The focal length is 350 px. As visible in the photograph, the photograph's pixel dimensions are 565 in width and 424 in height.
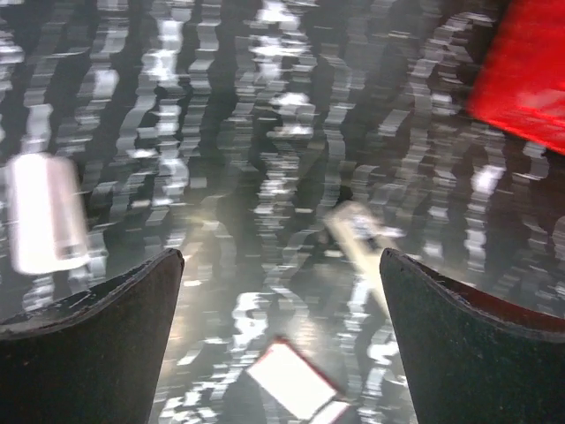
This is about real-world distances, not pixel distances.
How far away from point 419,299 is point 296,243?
0.709ft

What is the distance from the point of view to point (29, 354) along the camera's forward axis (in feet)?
0.199

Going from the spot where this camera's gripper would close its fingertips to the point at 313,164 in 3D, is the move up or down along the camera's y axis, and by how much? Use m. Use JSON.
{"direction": "up", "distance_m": 0.066}

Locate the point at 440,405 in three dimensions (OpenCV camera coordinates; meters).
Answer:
(0.043, 0.053, 0.095)

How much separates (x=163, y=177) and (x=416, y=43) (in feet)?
0.867

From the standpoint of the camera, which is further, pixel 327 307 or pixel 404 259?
pixel 327 307

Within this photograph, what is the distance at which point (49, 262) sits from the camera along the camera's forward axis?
289 millimetres

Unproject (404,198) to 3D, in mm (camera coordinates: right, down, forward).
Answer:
(109, -16, 316)

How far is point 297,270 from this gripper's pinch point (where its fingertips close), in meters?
0.175

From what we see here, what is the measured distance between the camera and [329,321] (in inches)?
12.61

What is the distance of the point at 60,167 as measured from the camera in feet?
1.043

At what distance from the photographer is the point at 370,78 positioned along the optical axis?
1.036 feet

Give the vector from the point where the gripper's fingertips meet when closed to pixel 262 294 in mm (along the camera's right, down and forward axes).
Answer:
(-20, 54, 173)

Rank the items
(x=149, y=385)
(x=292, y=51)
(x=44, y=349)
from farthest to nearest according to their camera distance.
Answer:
1. (x=292, y=51)
2. (x=149, y=385)
3. (x=44, y=349)

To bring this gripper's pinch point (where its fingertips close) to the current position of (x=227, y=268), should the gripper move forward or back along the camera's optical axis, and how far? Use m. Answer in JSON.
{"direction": "forward", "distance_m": 0.174}

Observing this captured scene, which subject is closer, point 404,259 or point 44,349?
point 44,349

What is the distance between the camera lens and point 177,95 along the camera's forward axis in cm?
32.3

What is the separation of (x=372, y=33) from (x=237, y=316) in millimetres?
291

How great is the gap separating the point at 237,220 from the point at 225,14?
0.193 m

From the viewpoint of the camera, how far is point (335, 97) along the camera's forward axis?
1.041 ft

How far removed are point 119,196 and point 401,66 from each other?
0.949 feet

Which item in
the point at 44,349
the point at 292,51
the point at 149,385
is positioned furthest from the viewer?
the point at 292,51

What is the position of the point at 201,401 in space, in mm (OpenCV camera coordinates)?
(-80, 177, 327)

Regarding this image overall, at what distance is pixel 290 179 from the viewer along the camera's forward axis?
0.320 m

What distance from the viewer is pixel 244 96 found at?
321mm

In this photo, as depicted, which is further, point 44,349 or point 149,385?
point 149,385

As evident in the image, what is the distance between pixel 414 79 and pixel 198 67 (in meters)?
0.200
